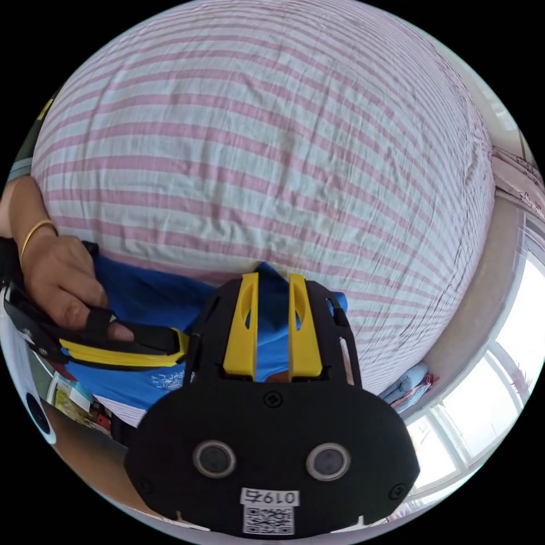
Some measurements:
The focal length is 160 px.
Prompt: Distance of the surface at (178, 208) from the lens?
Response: About 180 millimeters from the camera.

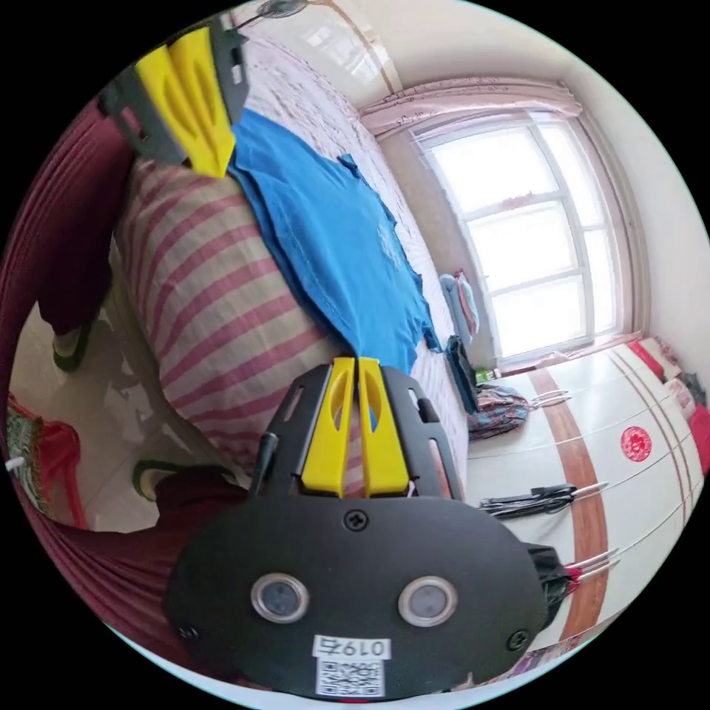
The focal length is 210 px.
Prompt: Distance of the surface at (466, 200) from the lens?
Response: About 2317 millimeters from the camera.

